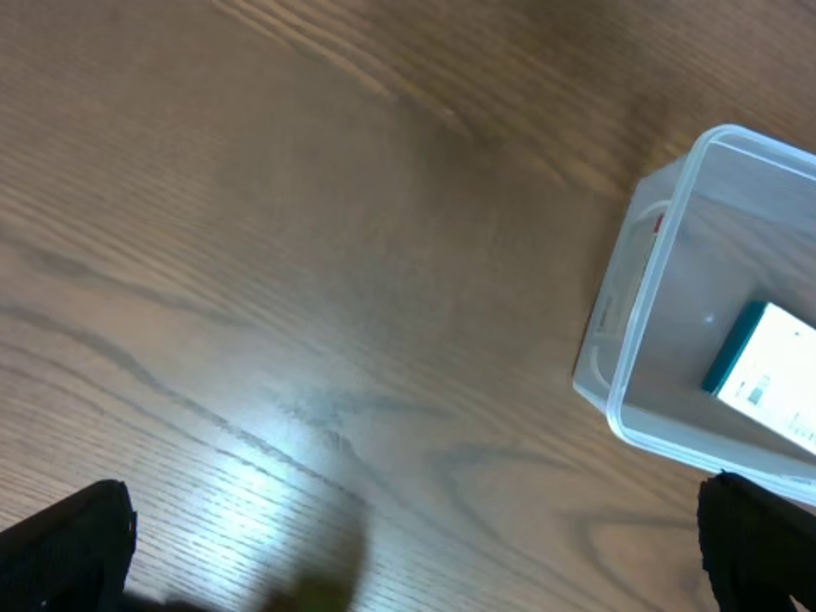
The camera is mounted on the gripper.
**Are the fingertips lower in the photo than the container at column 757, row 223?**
yes

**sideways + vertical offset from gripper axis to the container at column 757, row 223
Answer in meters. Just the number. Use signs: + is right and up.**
(0.239, -0.050)

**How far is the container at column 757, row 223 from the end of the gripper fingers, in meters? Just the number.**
0.404

